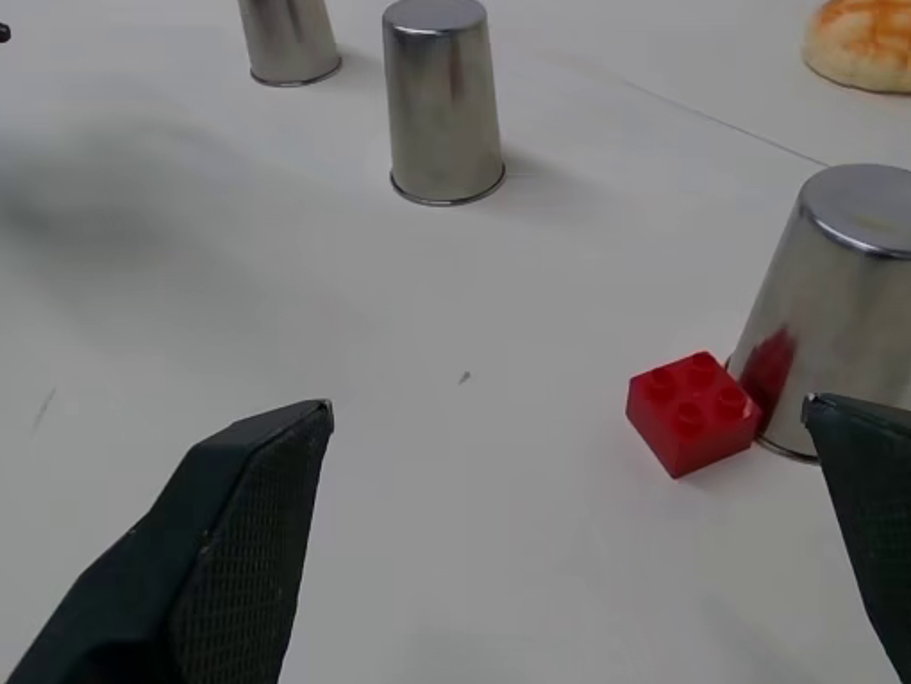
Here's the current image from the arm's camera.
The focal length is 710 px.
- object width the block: 3.5 centimeters
